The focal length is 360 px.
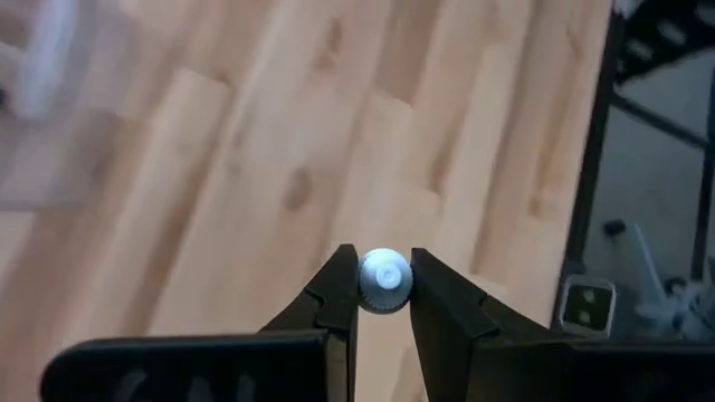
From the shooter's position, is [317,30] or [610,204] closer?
[317,30]

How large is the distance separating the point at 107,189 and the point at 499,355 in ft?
0.872

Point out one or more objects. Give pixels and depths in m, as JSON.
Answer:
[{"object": "small bottle", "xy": [384, 280], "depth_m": 0.094}]

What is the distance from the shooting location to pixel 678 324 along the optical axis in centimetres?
128.1

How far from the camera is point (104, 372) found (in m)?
0.035

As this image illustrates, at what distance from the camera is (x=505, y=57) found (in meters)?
0.339

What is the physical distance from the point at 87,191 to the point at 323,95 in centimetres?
17.6

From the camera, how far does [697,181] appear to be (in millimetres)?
1628

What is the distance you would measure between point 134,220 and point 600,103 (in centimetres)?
43.3

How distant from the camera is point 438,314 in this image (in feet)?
0.250

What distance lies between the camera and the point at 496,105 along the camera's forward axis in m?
0.331

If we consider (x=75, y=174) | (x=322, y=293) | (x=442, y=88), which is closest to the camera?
(x=322, y=293)

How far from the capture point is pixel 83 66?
24.0cm

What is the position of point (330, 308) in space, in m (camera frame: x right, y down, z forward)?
(-0.006, 0.020, 0.068)

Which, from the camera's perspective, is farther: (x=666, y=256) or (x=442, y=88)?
(x=666, y=256)

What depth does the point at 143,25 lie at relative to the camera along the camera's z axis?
0.254 m

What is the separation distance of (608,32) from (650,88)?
1639 mm

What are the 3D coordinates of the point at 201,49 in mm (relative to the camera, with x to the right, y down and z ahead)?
(-116, -113, 263)
